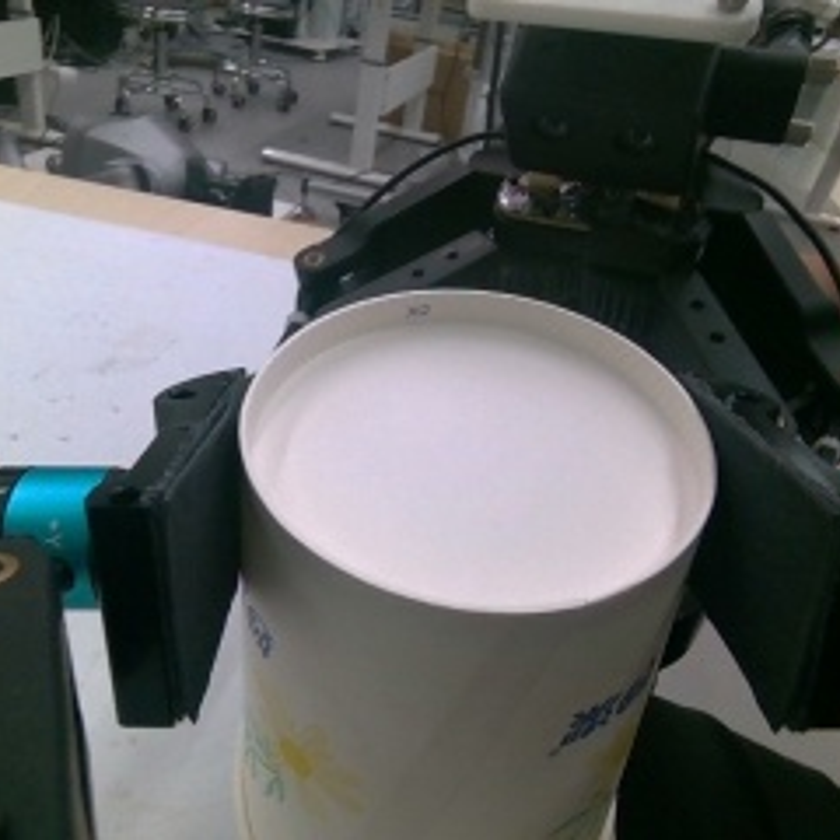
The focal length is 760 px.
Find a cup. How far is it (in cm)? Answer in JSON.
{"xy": [477, 446], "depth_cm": 9.4}
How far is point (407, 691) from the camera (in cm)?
8.2
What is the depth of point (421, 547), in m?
0.08
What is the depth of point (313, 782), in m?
0.10
